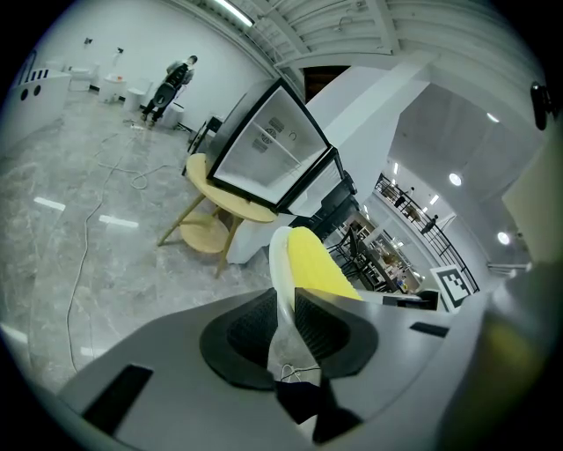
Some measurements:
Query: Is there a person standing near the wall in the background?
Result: Yes, there is.
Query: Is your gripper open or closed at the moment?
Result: Closed around an object.
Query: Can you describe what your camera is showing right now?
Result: My gripper is holding a yellow and white object in a large bright room, with a black-framed box-like appliance on a round wooden table ahead and a person in the background.
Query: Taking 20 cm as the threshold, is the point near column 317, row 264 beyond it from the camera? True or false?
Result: False
